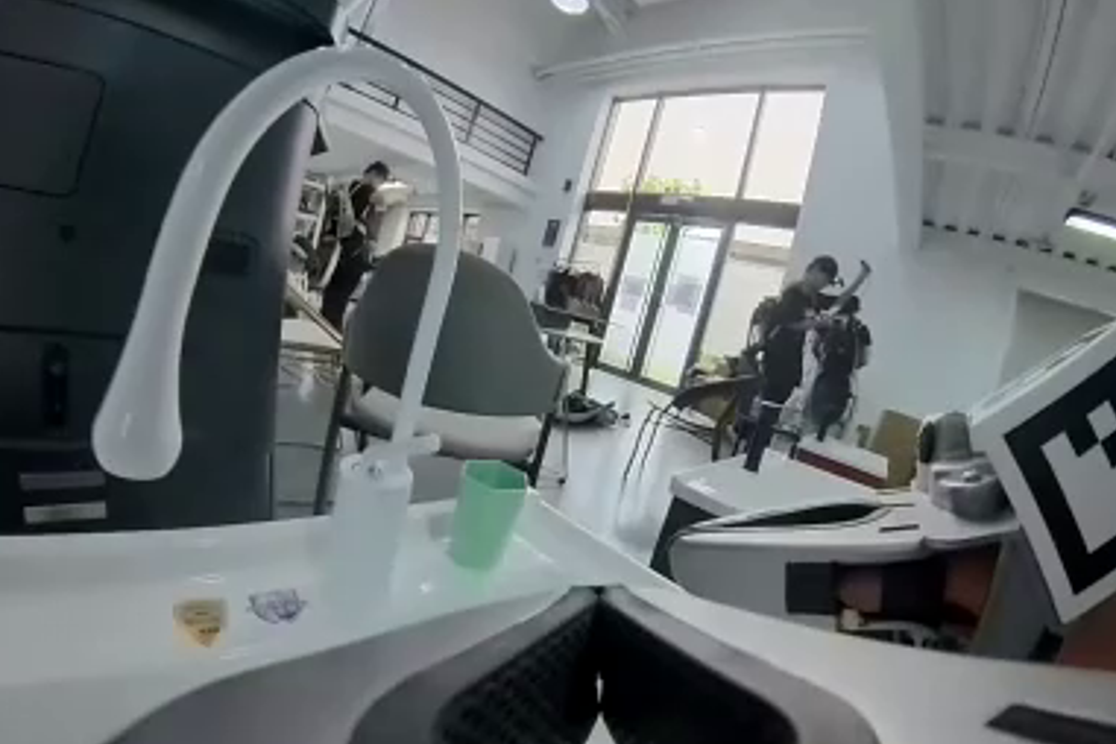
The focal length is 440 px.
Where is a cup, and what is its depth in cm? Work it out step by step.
Location: (481, 531)
Edge pixels: (477, 569), (498, 463)
Span in the image = √((498 − 477)² + (569 − 463)²) = 108 px
True span ≈ 10.3 cm
Depth = focal length × true span ÷ span in the image = 440 × 10.3 ÷ 108 = 42.0 cm
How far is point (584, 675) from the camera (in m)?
0.092
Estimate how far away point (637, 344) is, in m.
5.570
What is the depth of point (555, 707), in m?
0.080
